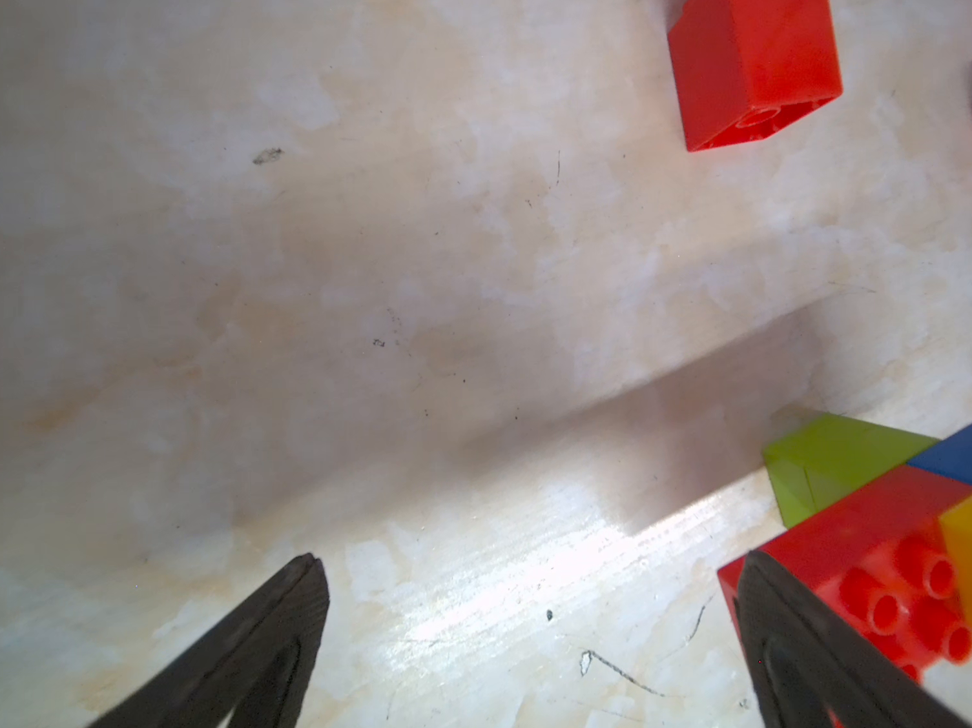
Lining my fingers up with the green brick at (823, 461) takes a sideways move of 9.7 cm right.
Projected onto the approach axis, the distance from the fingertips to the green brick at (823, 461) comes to 4.6 cm.
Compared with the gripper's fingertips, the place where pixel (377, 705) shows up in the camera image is lower.
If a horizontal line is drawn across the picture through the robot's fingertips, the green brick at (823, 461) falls above it.
